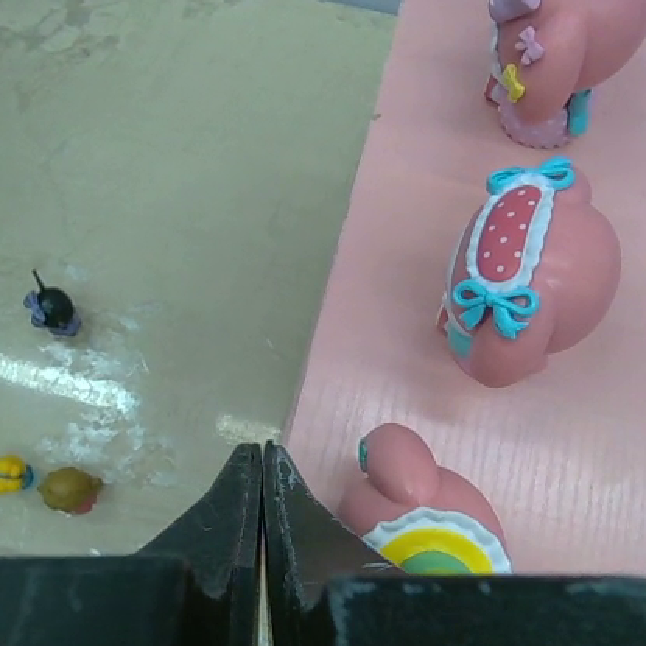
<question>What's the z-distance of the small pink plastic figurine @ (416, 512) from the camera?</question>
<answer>5.5 in</answer>
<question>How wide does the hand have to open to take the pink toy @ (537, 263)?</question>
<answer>1.5 in</answer>
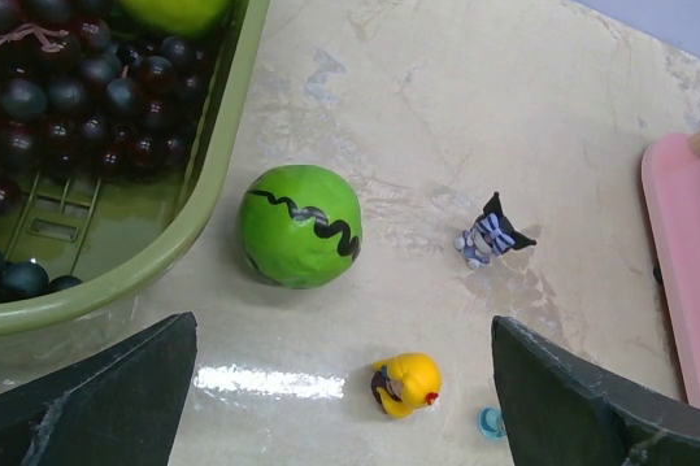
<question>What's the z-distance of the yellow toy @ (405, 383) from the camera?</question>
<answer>12.2 in</answer>
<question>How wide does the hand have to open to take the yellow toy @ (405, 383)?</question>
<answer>1.3 in</answer>
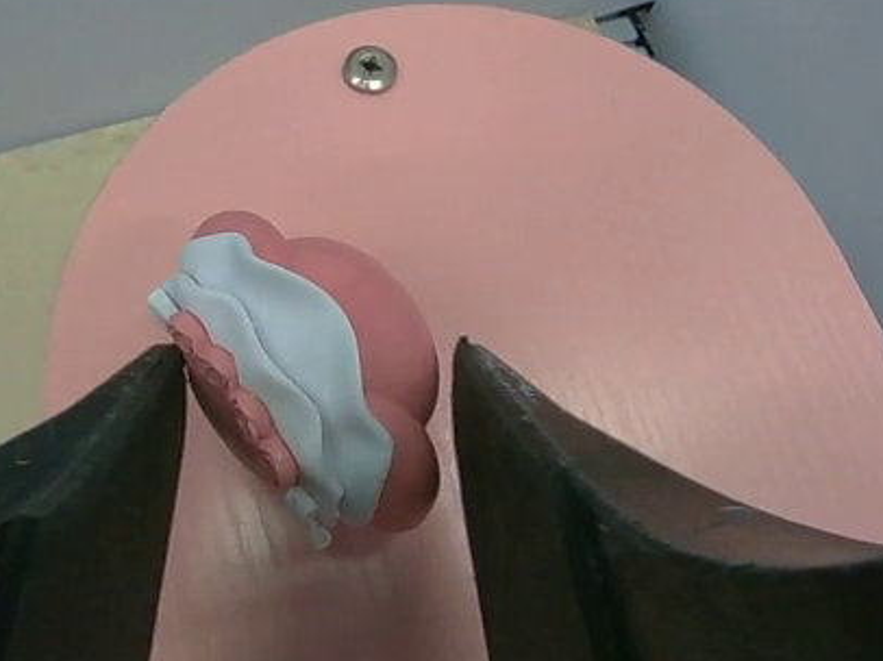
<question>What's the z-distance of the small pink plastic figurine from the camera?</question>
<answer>4.7 in</answer>
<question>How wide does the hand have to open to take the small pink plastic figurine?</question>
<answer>1.4 in</answer>
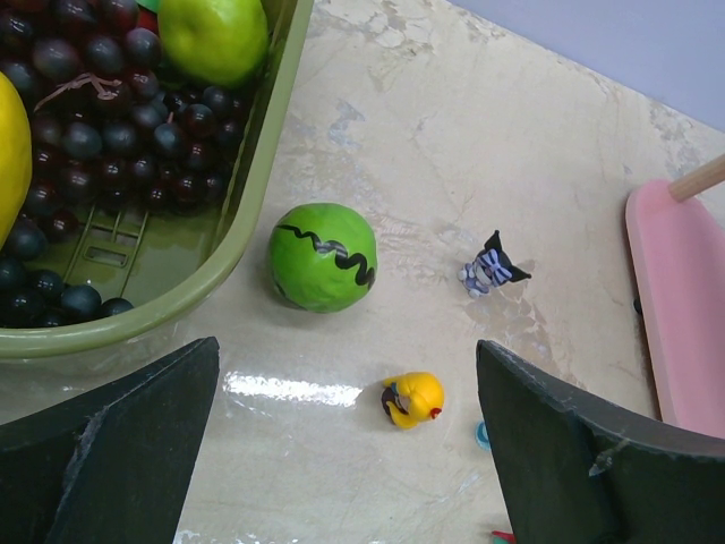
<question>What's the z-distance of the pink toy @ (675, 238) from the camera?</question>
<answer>21.6 in</answer>
